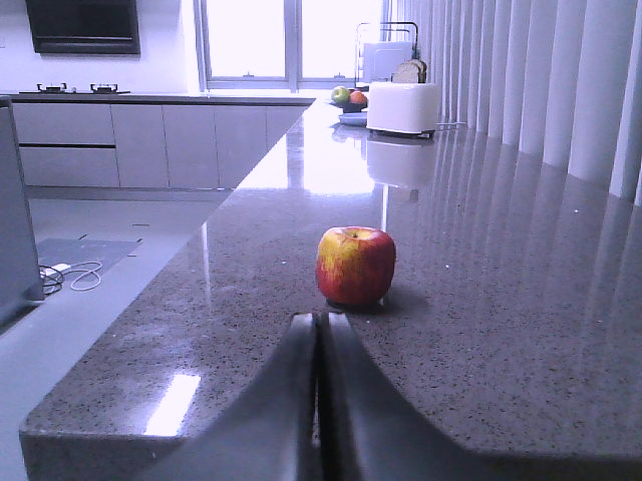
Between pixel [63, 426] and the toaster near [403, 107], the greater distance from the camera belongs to the toaster near [403, 107].
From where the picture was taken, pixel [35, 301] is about 248.8cm away.
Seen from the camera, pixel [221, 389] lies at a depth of 32.2cm.
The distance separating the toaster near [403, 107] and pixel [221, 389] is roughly 143.0cm.
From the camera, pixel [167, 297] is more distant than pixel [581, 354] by 8.3cm.
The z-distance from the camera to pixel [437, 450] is 7.0cm.
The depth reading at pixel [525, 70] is 135.0cm.
